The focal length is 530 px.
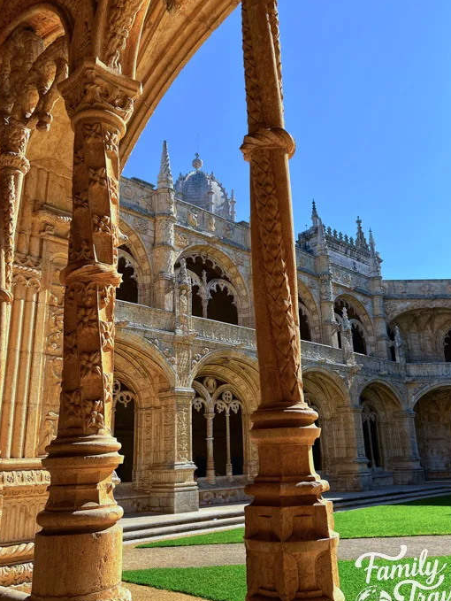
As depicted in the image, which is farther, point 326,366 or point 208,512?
point 326,366

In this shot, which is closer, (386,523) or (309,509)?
(309,509)

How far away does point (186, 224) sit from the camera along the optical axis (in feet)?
53.6

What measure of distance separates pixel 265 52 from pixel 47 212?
363 centimetres

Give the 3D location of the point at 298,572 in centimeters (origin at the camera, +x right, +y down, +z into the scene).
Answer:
(26, 96, 187)

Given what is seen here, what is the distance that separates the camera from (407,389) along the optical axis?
22150 mm

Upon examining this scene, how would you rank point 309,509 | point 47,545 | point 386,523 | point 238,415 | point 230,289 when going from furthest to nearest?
point 238,415
point 230,289
point 386,523
point 47,545
point 309,509

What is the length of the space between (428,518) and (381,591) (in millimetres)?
6430

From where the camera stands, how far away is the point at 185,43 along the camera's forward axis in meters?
4.88

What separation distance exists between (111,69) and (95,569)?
2.75m

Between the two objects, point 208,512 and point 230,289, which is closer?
point 208,512

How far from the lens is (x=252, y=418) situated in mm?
2096

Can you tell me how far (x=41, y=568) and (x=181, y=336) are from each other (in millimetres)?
11751

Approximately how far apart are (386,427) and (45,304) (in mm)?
19447

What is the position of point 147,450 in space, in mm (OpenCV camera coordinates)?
(-2045, 3936, 13943)

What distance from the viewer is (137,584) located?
559 cm

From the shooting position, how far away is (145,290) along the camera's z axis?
14896 mm

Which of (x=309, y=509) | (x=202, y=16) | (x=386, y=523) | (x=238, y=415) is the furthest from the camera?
(x=238, y=415)

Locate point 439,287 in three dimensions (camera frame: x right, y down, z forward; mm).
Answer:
(9992, -617, 24311)

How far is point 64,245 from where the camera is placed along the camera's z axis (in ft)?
18.7

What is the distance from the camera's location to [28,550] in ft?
15.0

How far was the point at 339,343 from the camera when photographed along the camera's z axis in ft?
72.4

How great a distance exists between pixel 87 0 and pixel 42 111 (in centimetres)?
138
